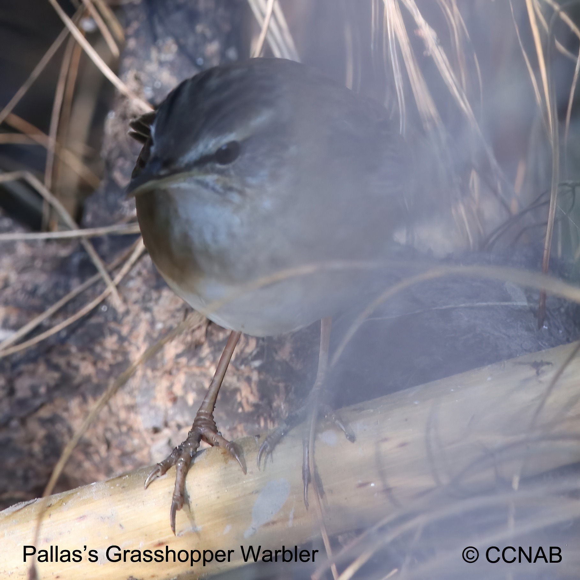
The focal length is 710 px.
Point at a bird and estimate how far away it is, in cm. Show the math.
Location: (267, 204)
Edges: (173, 528), (312, 68)
Apparent size = √((312 - 173)² + (528 - 68)²) = 481 px
True size ≈ 9.3 cm
Distance from the camera = focal length · true size / apparent size = 710 · 9.3 / 481 = 13.7 cm
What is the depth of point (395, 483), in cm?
13.1
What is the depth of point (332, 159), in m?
0.140
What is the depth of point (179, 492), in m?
0.140
